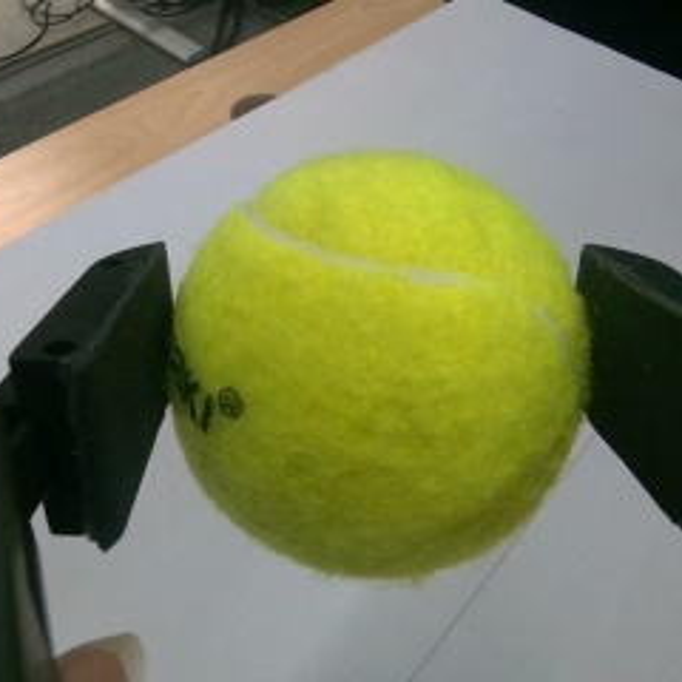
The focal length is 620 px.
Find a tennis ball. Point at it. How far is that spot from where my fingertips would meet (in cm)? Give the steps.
Where the fingertips would meet: pixel (359, 314), depth ≈ 10.8 cm
Tennis ball: pixel (376, 365), depth ≈ 6.6 cm
Ahead = object depth − fingertip depth = 6.6 − 10.8 = -4.2 cm
Right of the fingertips ≈ 0.0 cm
Down from the fingertips ≈ 0.7 cm
Total distance = √(ahead² + right² + down²) = √((-4.2)² + 0.0² + 0.7²) = 4.3 cm
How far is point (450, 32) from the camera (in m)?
0.512
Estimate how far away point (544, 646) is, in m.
0.232
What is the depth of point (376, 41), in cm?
53.7
